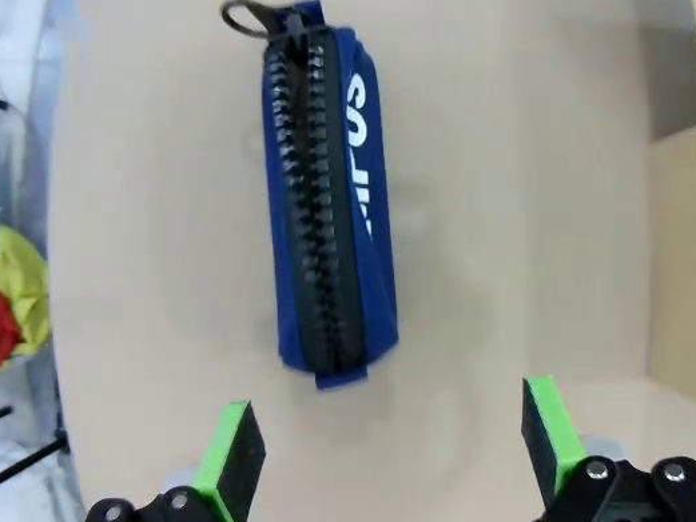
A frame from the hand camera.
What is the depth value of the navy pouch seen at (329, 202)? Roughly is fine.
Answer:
Around 232 mm
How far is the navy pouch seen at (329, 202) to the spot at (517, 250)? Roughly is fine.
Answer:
Around 166 mm
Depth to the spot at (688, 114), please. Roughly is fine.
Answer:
Around 322 mm
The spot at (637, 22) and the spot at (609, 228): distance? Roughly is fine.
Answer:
Around 186 mm
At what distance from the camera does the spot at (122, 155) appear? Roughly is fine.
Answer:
Around 349 mm
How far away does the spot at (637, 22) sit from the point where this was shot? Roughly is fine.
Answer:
Around 324 mm
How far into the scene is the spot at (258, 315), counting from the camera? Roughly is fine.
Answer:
Around 344 mm
